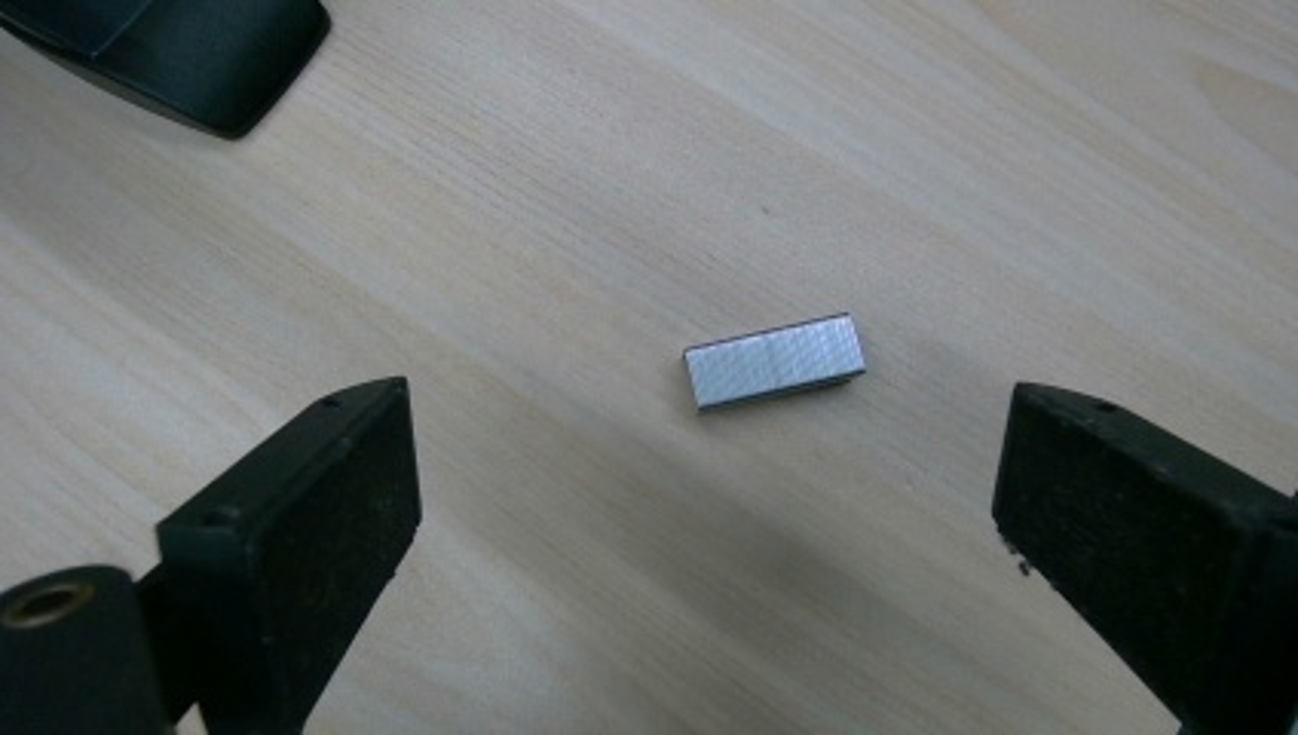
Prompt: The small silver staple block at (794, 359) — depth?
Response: 13.0 cm

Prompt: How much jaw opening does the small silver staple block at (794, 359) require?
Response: 1.2 cm

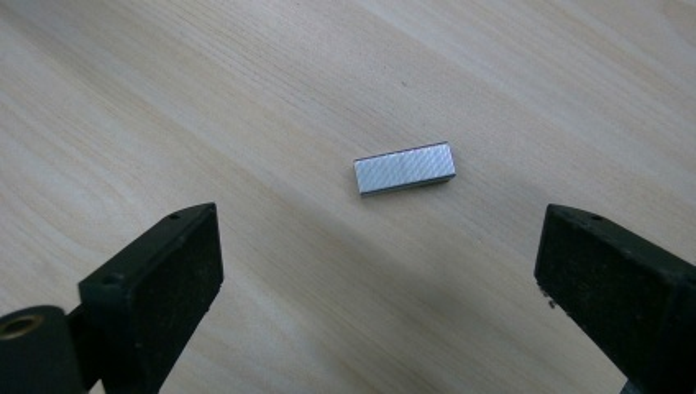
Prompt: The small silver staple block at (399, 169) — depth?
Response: 12.4 cm

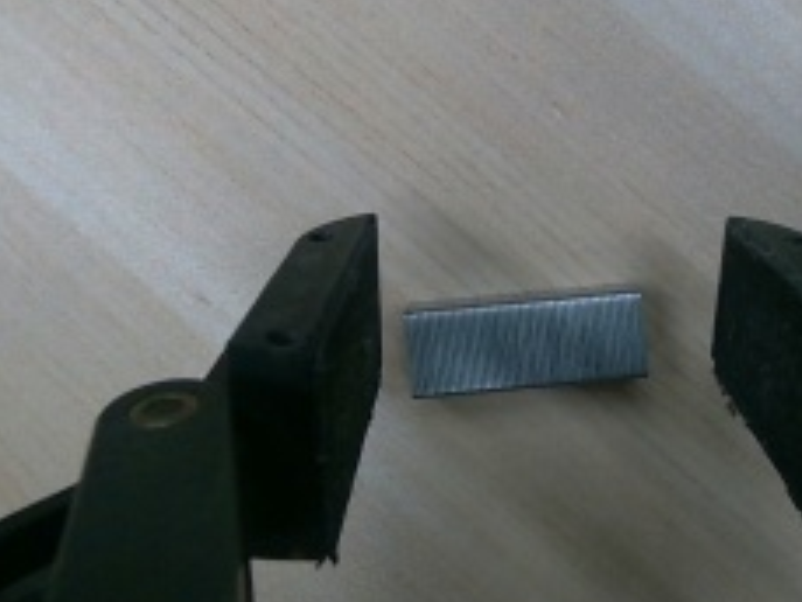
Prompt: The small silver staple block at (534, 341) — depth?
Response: 10.8 cm

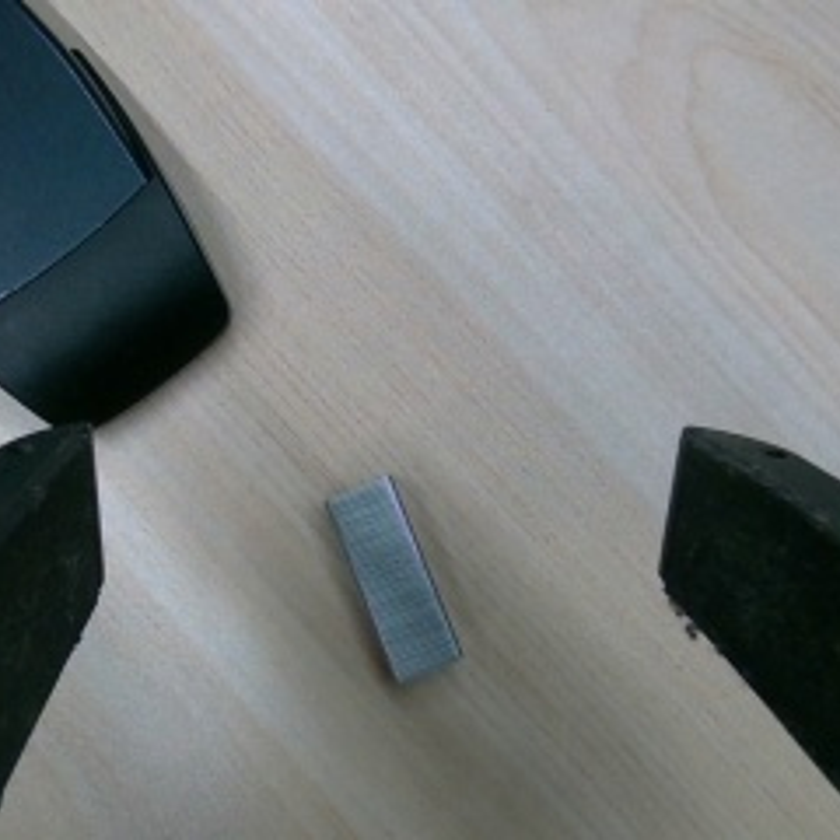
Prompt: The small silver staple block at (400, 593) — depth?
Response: 13.5 cm

